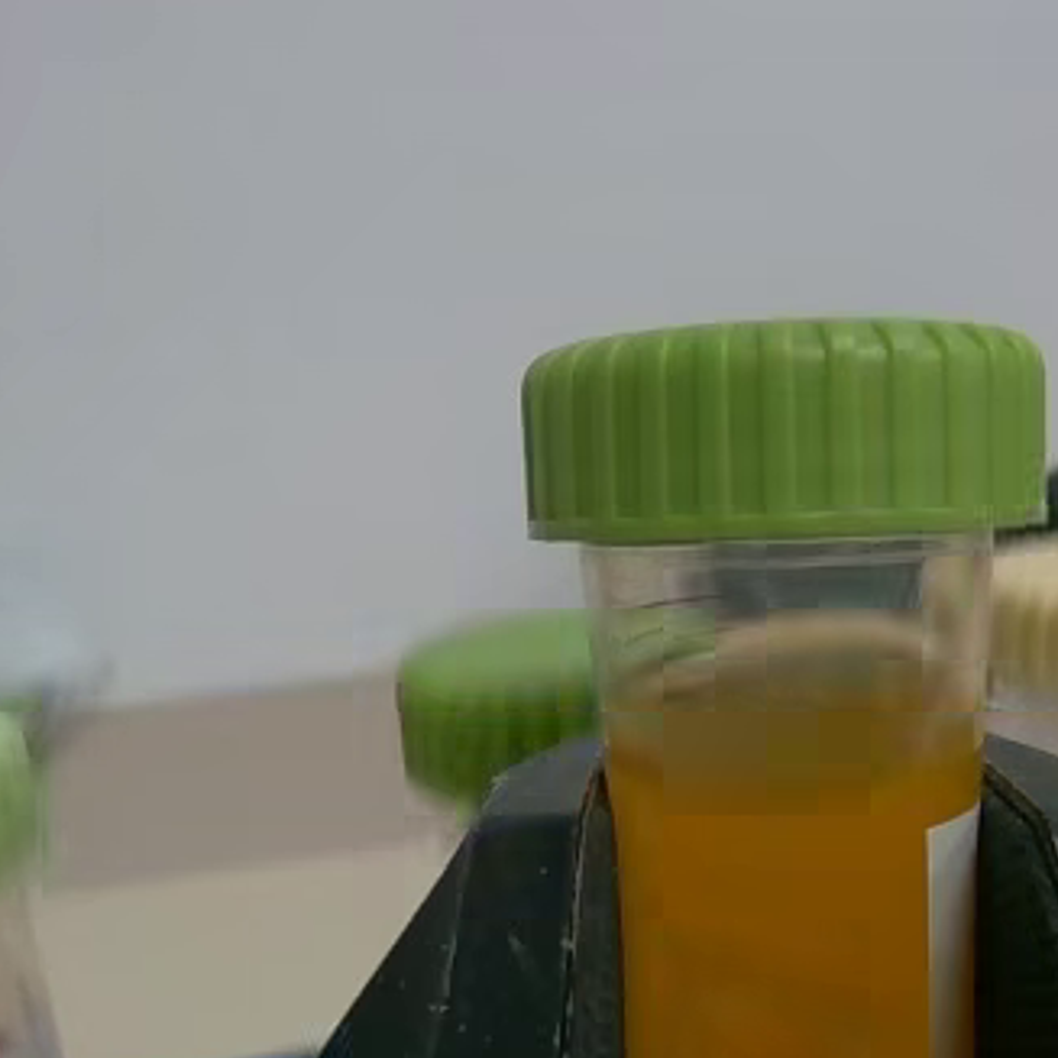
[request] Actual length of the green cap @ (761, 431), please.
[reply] 32 mm
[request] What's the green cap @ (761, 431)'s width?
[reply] 12 mm
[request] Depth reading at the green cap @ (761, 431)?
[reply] 72 mm
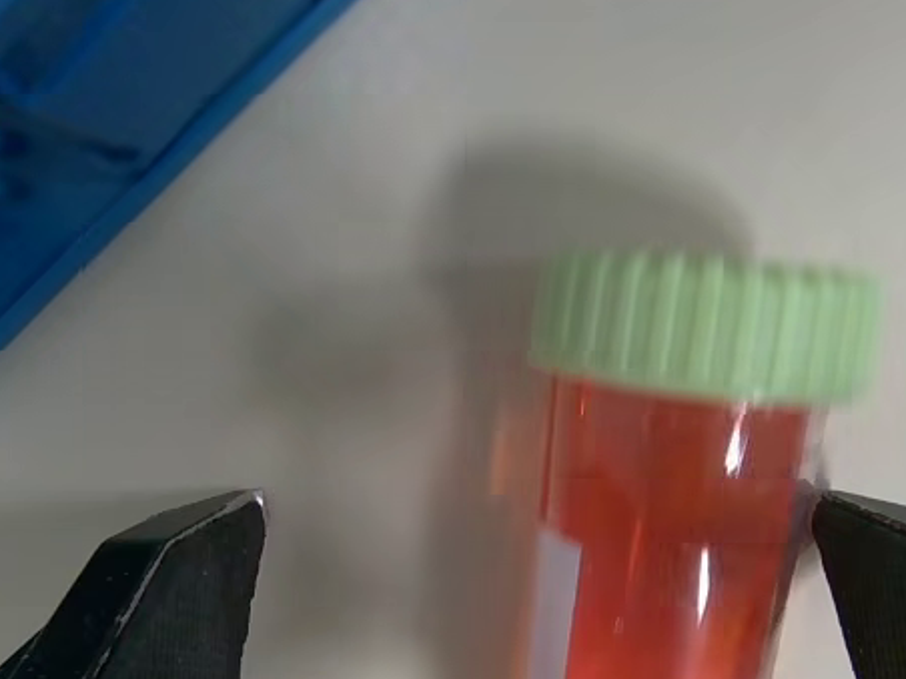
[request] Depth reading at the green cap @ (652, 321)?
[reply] 78 mm
